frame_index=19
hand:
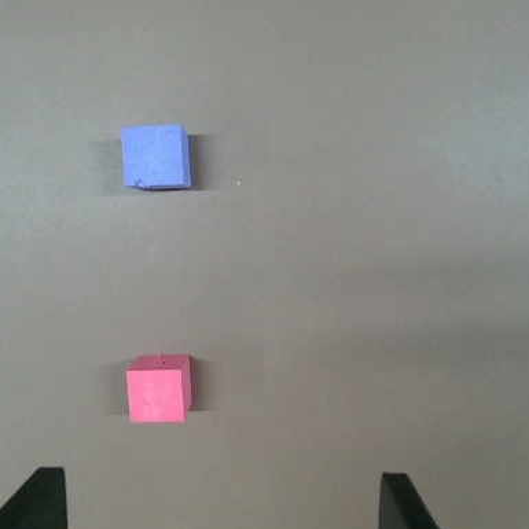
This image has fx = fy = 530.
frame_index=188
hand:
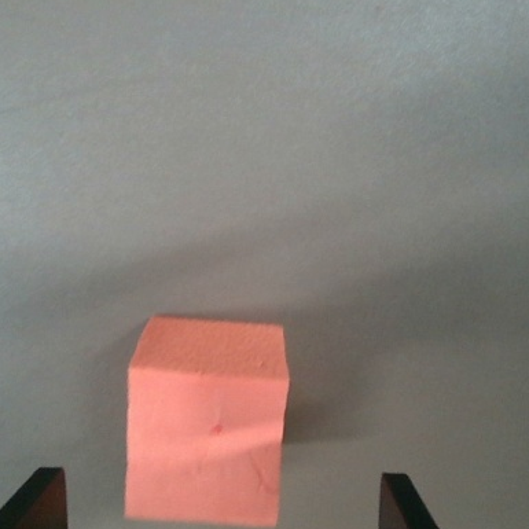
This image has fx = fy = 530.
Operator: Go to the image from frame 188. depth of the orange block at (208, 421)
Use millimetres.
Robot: As far as I can tell, the orange block at (208, 421) is 190mm from the camera.
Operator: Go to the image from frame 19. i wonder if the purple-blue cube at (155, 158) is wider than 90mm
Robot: no
